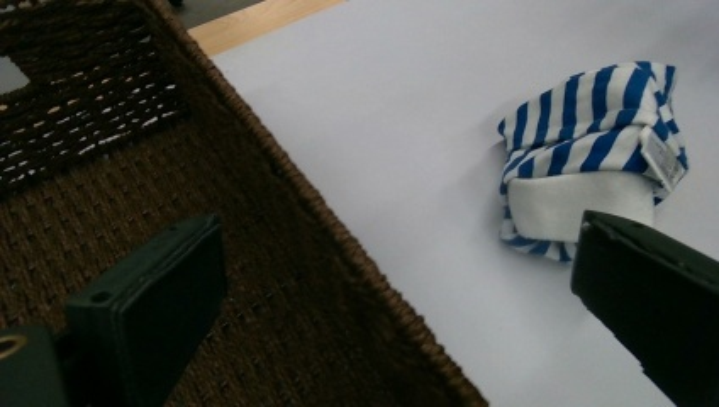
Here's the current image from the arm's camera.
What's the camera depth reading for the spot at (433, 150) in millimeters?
Its depth is about 290 millimetres.

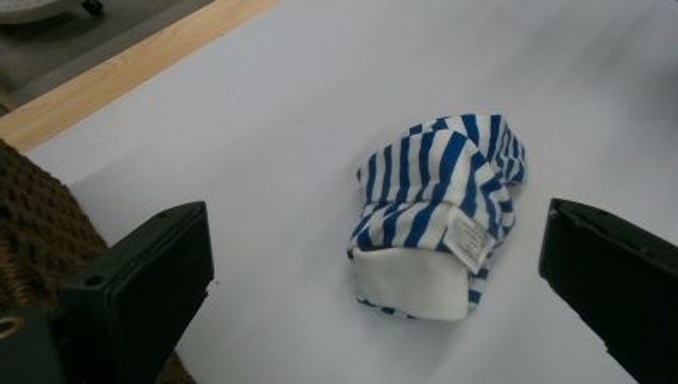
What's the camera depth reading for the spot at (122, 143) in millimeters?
Its depth is about 318 millimetres.

